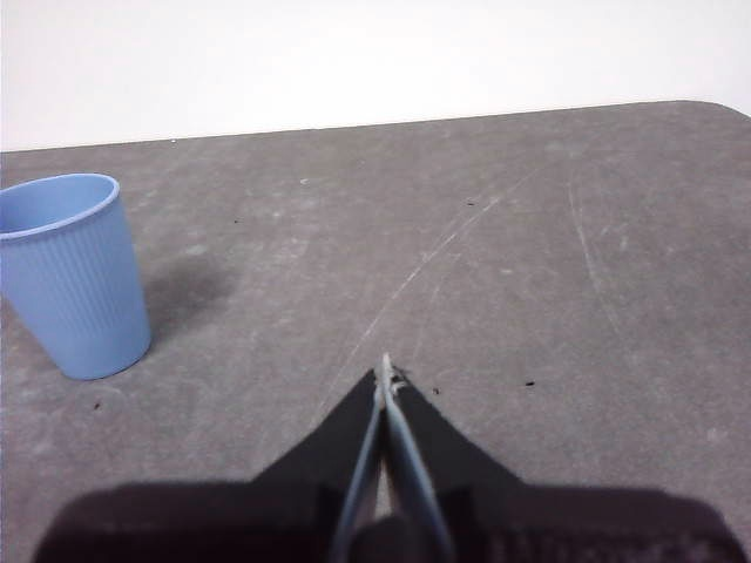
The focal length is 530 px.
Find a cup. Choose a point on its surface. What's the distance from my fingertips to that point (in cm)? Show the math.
Where the fingertips would meet: at (384, 381), depth ≈ 13.4 cm
Cup: at (68, 269), depth ≈ 27.9 cm
Ahead = object depth - fingertip depth = 27.9 - 13.4 = 14.5 cm
Right of the fingertips ≈ -16.5 cm
Down from the fingertips ≈ -3.1 cm
Total distance = sqrt(ahead^2 + right^2 + down^2) = sqrt(14.5^2 + (-16.5)^2 + (-3.1)^2) = 22.2 cm
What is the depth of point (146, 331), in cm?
33.9
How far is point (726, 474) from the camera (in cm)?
23.9
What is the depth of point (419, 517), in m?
0.09
